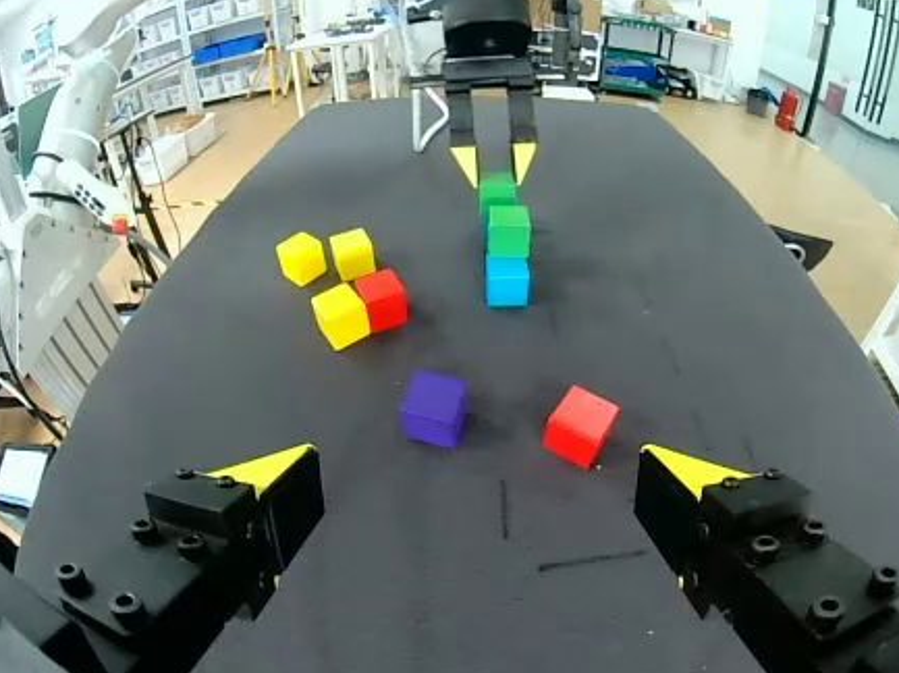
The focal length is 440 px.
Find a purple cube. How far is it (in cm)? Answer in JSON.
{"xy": [432, 412], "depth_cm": 22.7}
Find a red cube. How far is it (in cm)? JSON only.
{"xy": [580, 426], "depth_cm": 22.0}
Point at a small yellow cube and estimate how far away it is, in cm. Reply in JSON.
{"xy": [300, 252], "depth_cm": 33.8}
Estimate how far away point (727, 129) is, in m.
3.189
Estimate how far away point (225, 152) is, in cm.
270.7
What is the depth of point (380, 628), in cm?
15.8
